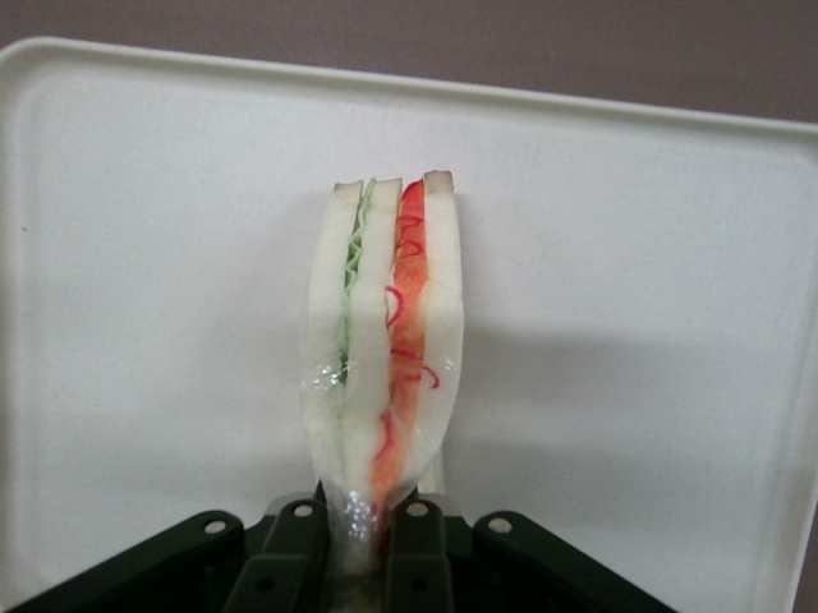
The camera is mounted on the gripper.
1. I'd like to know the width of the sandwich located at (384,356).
0.044 meters wide.
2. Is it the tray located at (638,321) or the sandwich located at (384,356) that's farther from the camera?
Probably the tray.
